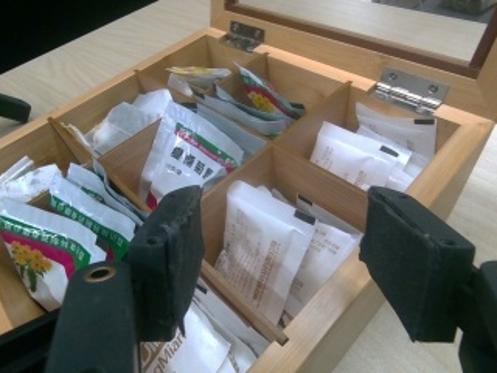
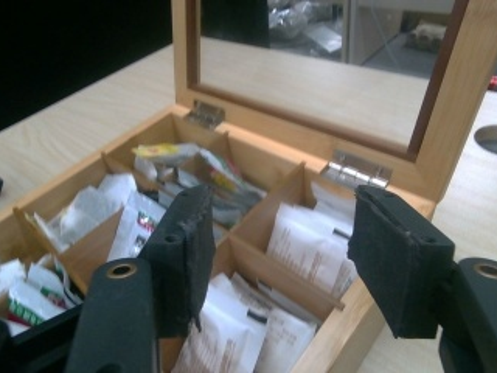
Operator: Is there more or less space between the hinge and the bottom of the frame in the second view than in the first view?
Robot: less
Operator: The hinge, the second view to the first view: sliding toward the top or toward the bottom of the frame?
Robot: toward the top
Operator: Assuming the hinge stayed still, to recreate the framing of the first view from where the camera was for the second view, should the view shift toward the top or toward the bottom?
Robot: toward the bottom
